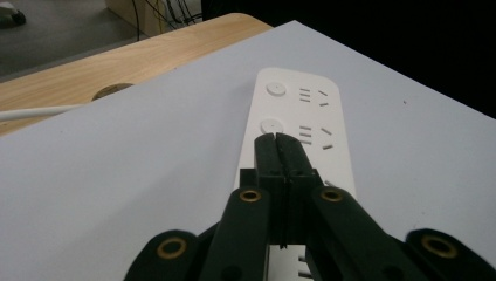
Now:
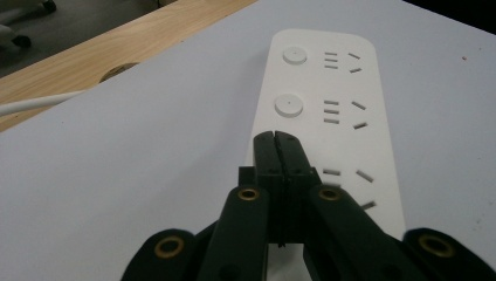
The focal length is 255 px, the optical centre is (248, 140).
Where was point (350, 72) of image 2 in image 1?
[319, 105]
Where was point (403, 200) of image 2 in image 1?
hidden
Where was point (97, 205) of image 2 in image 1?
[96, 207]
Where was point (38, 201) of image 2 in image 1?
[36, 203]
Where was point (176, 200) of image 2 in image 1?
[170, 205]
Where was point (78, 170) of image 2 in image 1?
[77, 175]
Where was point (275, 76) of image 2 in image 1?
[260, 104]
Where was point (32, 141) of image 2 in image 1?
[29, 147]
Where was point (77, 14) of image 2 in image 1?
[49, 30]
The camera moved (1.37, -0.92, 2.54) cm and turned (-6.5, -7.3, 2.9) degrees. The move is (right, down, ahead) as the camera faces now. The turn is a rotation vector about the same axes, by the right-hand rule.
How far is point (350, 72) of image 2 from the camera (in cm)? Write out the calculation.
Match in image 1: (319, 105)
Lens distortion: small
Corrected for the turn = (319, 105) rotated by (6.5, 7.3, -2.9) degrees = (355, 68)
Disparity in x = 355 - 350 = 5 px, too small to triangulate
Depth by eye ≈ 14.7 cm
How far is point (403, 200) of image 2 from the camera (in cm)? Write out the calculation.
Match in image 1: hidden, so can't triangulate
Depth by eye ≈ 13.5 cm
